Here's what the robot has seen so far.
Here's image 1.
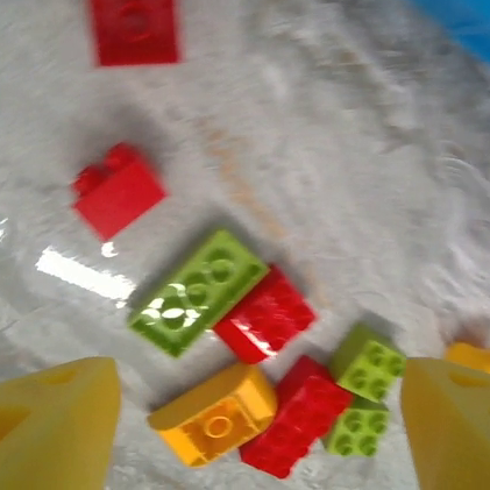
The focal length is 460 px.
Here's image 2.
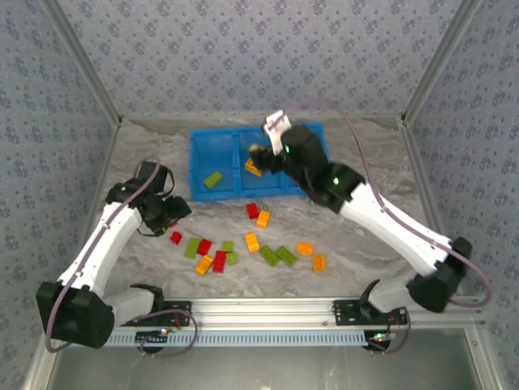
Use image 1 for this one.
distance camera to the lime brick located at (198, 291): 0.218 m
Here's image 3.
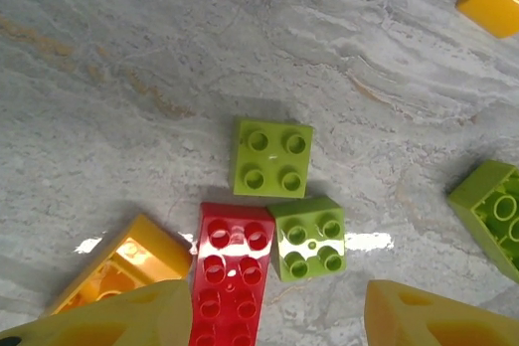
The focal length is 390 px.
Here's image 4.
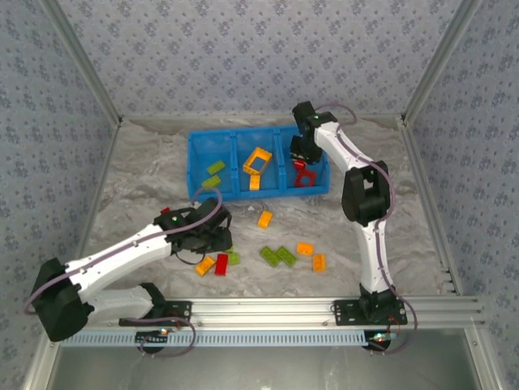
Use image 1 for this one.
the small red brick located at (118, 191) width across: 0.032 m
